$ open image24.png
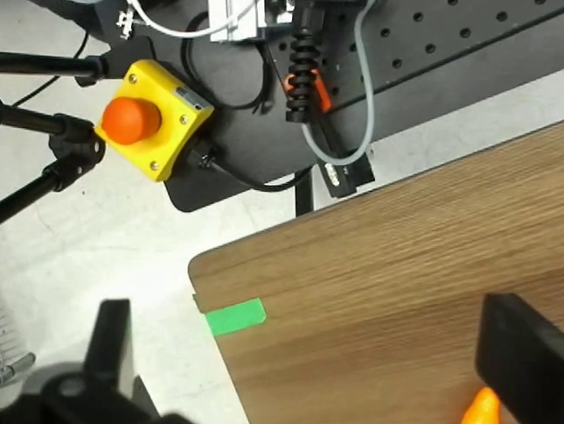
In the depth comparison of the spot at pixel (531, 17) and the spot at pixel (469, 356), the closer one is the spot at pixel (531, 17).
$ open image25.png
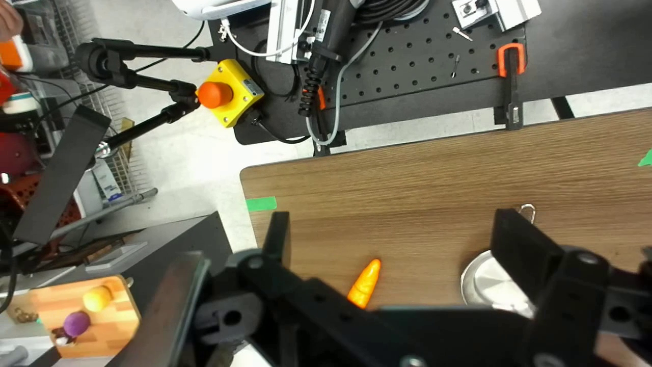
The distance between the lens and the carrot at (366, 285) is 25 in.
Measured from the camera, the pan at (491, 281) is 23 in away.
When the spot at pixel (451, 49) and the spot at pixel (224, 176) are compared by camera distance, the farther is the spot at pixel (224, 176).
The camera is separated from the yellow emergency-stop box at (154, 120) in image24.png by 20 in.
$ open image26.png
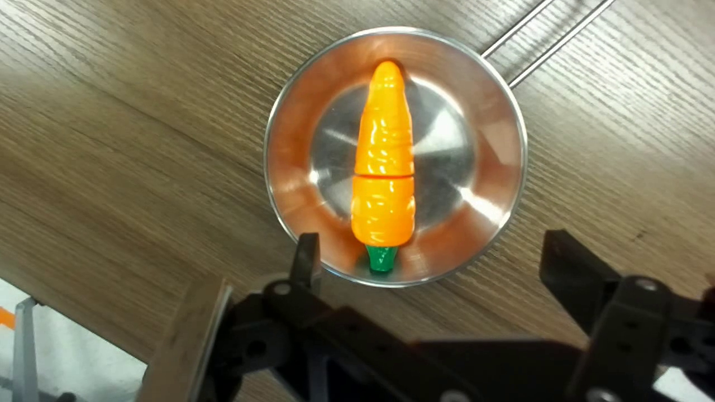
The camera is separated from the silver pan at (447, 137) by 9 in.
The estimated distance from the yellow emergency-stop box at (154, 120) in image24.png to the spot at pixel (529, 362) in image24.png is 16 in.
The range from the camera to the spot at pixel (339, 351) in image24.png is 24 in.
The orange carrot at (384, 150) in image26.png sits 8 in from the camera.
